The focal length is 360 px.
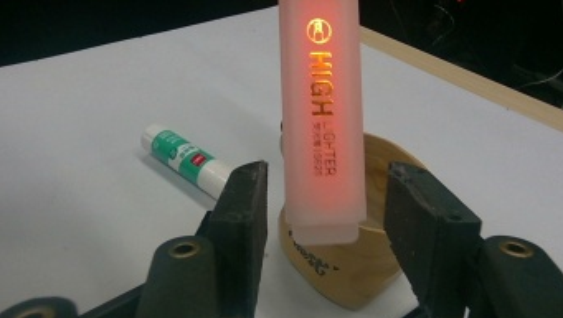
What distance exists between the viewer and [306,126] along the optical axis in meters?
0.089

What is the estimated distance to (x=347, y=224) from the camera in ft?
0.291

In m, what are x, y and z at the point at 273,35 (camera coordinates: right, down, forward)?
(-0.011, -0.175, 0.514)

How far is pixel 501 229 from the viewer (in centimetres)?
25.7

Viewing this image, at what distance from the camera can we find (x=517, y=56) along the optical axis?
1450 mm

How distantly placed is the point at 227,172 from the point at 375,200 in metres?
0.106

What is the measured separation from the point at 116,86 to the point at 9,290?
0.239m

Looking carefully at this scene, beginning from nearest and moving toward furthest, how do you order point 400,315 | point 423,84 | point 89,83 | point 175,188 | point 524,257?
point 524,257 → point 400,315 → point 175,188 → point 89,83 → point 423,84

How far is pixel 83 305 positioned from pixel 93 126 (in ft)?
0.603

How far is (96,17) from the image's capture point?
1.019 m

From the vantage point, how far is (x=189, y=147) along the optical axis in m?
0.280

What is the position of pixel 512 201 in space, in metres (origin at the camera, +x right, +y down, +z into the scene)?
(0.186, 0.035, 0.279)

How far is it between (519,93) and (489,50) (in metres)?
1.392

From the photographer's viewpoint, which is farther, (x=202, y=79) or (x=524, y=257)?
(x=202, y=79)

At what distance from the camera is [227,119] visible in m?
0.354

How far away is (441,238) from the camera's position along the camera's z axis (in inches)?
2.73

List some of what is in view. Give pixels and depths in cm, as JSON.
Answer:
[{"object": "small wooden holder", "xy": [359, 264], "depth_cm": 17.5}, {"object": "orange highlighter", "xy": [321, 121], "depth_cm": 8.9}]

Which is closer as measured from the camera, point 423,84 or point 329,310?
point 329,310
